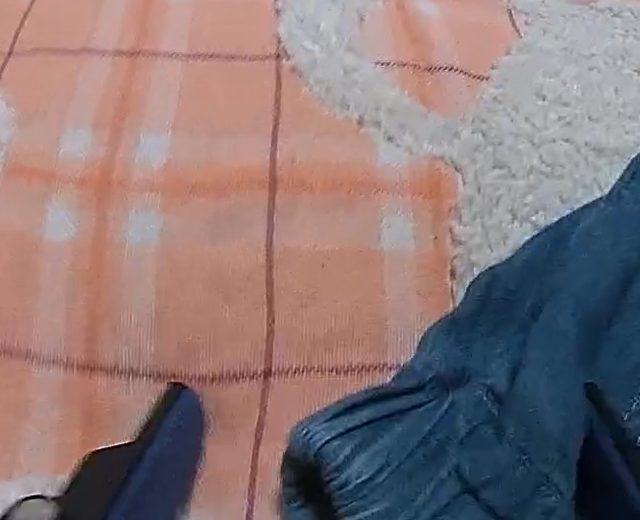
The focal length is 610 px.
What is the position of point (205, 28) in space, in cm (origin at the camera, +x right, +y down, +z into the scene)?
(-3.3, -6.4, 15.9)

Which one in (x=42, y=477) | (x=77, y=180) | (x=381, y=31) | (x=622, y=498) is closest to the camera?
(x=622, y=498)

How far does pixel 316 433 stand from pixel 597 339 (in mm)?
54

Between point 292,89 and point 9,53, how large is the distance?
0.083m

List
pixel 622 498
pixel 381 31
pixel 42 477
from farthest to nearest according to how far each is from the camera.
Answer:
pixel 381 31 → pixel 42 477 → pixel 622 498

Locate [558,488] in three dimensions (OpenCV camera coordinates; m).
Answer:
(0.038, 0.038, 0.089)

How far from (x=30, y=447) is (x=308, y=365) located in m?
0.057

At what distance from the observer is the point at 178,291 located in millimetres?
121

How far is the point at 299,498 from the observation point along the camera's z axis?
102 mm

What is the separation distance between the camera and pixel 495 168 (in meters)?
0.146

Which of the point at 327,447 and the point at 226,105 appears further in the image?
the point at 226,105

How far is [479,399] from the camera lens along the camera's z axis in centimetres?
9.8

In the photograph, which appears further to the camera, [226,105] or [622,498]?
[226,105]

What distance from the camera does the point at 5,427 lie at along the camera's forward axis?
10.4 centimetres

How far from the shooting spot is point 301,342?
0.119 metres

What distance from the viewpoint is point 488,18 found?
17.6cm

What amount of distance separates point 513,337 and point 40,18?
15.4 cm

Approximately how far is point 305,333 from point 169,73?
0.256 feet

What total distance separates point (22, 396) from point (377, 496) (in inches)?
2.77

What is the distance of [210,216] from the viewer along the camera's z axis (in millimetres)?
130

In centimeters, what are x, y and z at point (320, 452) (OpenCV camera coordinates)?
(0.0, 3.1, 9.3)

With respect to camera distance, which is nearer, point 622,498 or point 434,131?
point 622,498

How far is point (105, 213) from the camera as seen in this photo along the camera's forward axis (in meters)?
0.128
